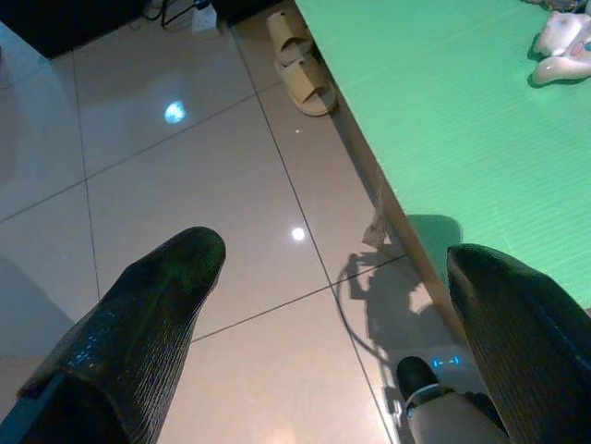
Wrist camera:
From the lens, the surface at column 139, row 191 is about 0.91 meters away.
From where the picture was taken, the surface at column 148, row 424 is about 0.07 meters away.
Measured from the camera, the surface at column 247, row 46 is 0.94 meters away.
